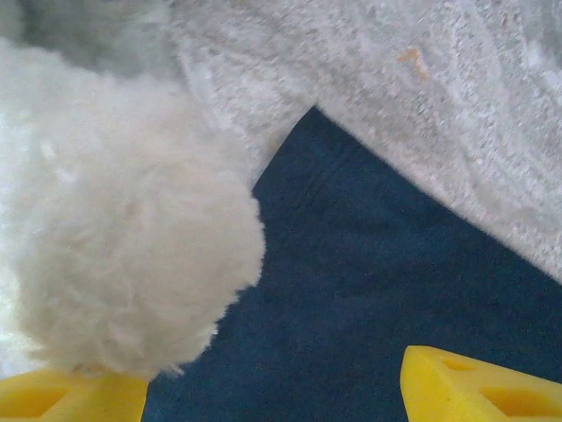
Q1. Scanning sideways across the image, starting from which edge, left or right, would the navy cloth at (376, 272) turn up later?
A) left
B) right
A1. A) left

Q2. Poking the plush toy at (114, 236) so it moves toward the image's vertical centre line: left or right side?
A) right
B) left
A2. B) left

